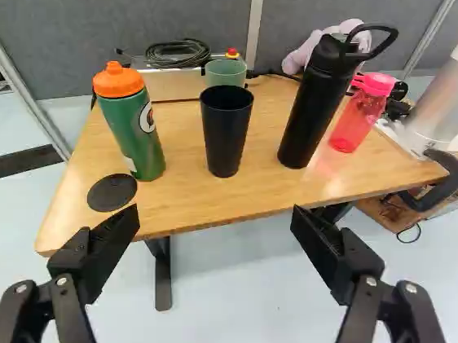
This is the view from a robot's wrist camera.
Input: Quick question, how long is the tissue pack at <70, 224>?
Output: I don't see a tissue pack.
Input: Find the wooden table and give the pixel.
Output: <184, 206>
Input: For my lab report, what is the width of the tall black cup at <226, 129>?
Output: I'd put it at 2.9 inches.
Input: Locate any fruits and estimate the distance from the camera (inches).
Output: I can't tell, because I don't see any fruits.
Input: At which pixel can you see a black bottle, and how far away, in inches?
Output: <314, 100>, 12.6 inches
